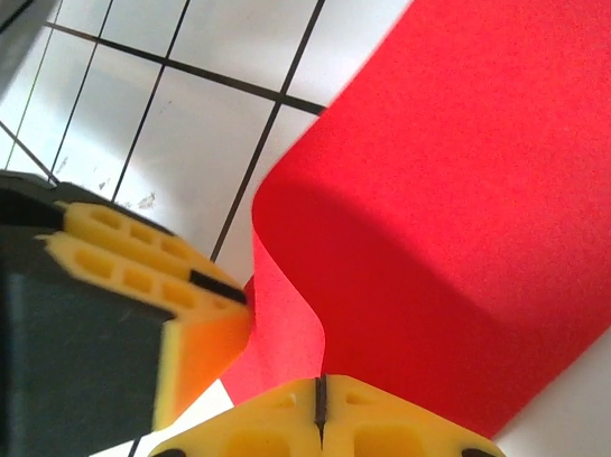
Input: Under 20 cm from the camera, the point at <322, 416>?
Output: yep
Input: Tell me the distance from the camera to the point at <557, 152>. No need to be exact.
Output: Maybe 11 cm.
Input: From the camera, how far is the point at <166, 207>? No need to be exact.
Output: I'd say 22 cm.
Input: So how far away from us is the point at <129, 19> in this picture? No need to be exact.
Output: Roughly 28 cm from the viewpoint.
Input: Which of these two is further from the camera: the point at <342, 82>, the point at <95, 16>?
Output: It's the point at <95, 16>.
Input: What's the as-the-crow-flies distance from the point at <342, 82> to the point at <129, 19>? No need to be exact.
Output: It's about 19 cm.
